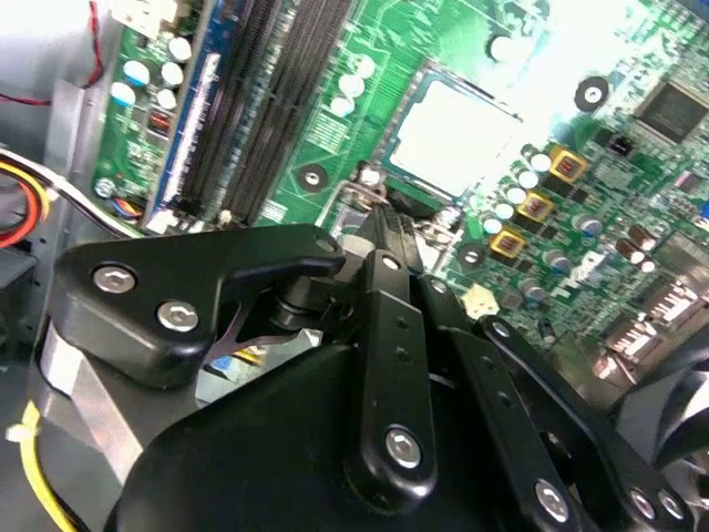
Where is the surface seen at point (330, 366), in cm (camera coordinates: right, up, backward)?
(-0.4, -1.9, -8.2)

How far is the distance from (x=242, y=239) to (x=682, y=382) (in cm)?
15.4

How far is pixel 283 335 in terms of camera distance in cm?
11.1

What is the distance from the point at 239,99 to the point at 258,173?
2.8 cm

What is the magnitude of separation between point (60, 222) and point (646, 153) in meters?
0.246

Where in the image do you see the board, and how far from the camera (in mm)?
[622, 177], 170 mm

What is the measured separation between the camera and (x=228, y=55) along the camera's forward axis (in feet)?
0.481

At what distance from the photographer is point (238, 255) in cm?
9.4

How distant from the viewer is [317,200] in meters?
0.180

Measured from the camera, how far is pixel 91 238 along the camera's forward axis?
20.7 centimetres

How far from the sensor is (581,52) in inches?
5.84

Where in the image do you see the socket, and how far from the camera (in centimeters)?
[472,91], 15.4 centimeters

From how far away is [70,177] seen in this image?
0.604 feet

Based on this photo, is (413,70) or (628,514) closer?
(628,514)

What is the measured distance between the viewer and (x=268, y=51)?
15.1cm

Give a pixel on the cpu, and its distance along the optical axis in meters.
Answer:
(453, 132), 0.159 meters

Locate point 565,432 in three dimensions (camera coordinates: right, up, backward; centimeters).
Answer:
(4.9, -3.9, -10.0)

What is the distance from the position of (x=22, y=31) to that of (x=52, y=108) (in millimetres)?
27

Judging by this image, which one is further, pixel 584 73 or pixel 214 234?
pixel 584 73

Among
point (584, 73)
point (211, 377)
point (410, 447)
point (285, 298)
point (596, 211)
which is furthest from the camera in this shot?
point (211, 377)
